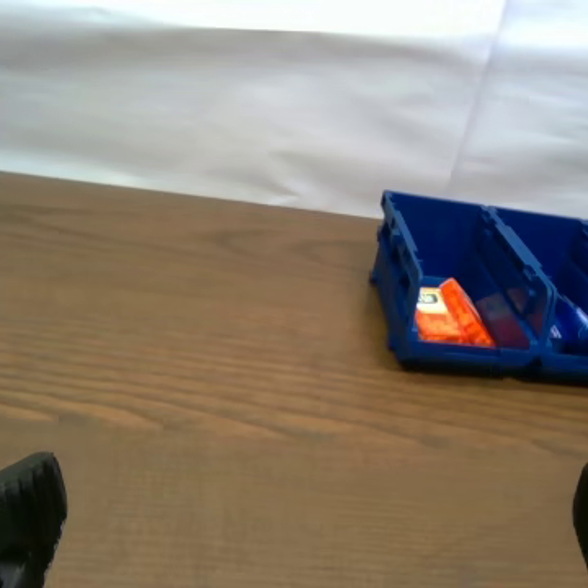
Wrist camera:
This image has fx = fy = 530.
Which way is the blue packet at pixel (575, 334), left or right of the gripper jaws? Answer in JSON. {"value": "right"}
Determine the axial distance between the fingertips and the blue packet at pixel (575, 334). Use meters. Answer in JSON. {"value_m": 0.301}
